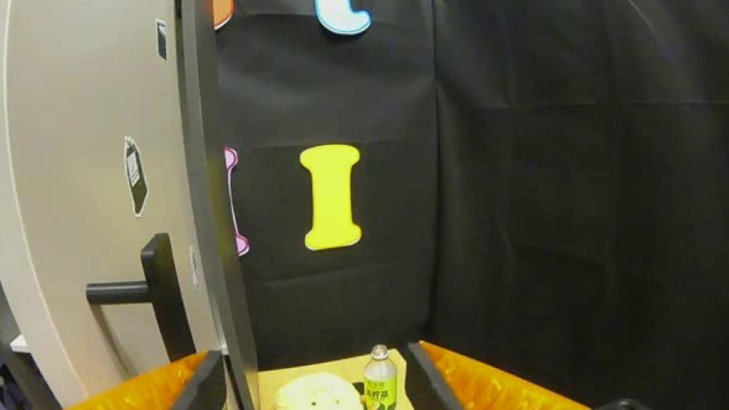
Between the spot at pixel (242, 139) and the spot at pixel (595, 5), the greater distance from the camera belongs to the spot at pixel (242, 139).
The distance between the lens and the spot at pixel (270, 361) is 1.13 metres.
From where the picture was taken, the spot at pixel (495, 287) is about 1.12 metres away.
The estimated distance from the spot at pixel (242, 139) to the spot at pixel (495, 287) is 0.85 metres.
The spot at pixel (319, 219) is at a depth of 1.10 metres.
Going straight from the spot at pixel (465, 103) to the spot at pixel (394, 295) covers 0.69 metres.
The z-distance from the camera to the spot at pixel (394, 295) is 1.23 metres.
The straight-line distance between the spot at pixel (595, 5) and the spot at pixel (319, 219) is 0.93 metres.
